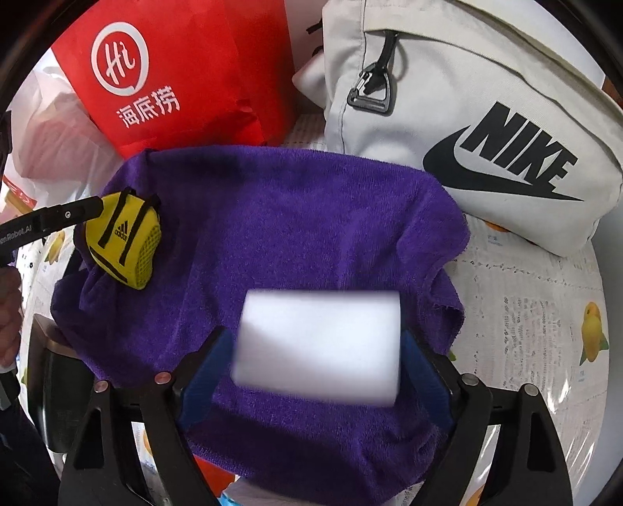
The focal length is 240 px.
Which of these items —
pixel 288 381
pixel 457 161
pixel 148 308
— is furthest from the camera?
pixel 148 308

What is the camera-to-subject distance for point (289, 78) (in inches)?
7.64

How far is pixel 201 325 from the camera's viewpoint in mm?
145

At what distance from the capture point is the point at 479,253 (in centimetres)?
15.6

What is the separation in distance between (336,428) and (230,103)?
236 millimetres

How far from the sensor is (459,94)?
0.099 m

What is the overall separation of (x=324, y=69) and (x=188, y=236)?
6.97 inches

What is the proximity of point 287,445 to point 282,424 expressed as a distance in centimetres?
1.3

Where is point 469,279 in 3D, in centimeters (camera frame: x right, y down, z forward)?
(11.1, 1.0, 14.9)

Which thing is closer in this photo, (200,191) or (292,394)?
(292,394)

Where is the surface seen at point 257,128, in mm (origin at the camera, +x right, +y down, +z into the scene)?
(-50, -116, 176)

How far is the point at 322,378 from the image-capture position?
0.098 m

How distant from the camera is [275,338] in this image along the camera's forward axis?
106 mm

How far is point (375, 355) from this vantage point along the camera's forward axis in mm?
99

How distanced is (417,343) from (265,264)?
4.37 inches

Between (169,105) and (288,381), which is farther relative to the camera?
(169,105)

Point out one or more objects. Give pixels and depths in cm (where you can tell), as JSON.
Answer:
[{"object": "red bag", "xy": [187, 78], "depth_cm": 12.2}, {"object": "fruit-print tablecloth", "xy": [545, 311]}, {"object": "Nike bag", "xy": [487, 129], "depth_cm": 10.3}, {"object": "white block", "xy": [319, 346], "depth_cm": 10.2}]

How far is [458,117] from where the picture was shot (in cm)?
10.8
